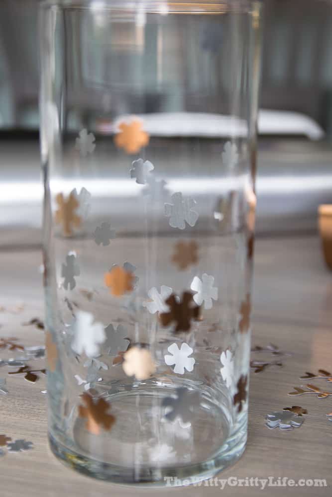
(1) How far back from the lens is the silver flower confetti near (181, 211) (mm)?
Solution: Approximately 468 mm
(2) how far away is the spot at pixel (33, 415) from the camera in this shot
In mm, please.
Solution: Approximately 519 mm
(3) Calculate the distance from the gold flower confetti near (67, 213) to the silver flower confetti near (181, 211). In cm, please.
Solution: Approximately 5.2 cm
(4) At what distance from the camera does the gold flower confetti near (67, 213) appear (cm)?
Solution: Approximately 46.1 cm
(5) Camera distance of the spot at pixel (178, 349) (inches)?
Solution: Approximately 19.7 in
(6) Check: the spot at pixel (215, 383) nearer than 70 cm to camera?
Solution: Yep
